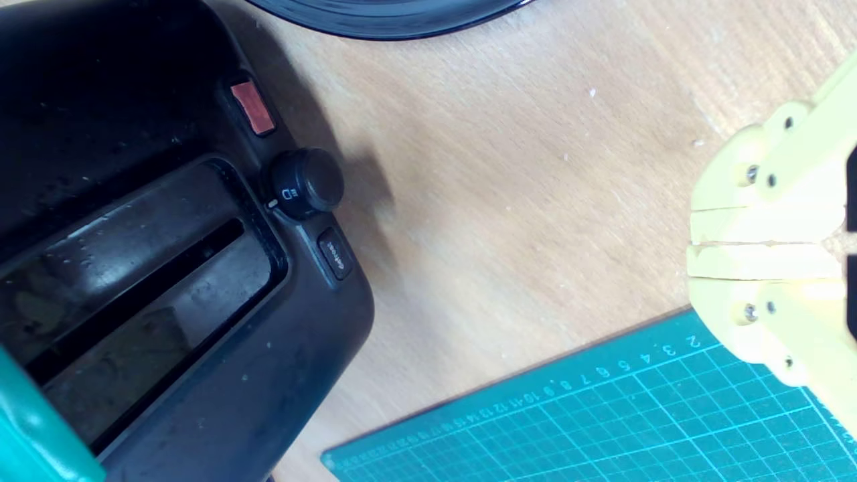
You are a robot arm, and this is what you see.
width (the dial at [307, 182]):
1.4 in.
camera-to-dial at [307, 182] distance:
9.7 in.
